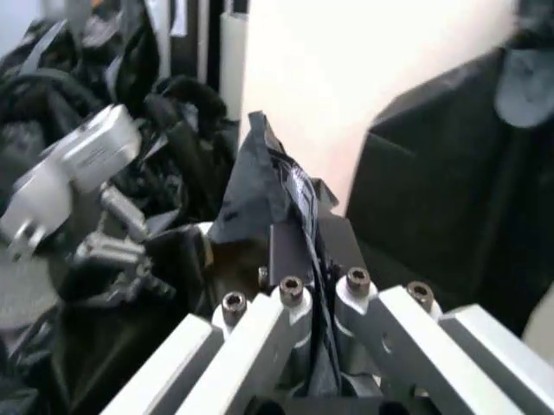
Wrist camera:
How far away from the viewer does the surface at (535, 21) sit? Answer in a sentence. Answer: I'd say 28.0 cm.
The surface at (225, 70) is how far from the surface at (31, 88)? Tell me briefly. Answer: Best guess: 62.9 cm.
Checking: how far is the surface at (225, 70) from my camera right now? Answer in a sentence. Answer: That's 114.8 cm.
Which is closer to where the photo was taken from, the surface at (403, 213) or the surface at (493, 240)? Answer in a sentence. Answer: It's the surface at (493, 240).
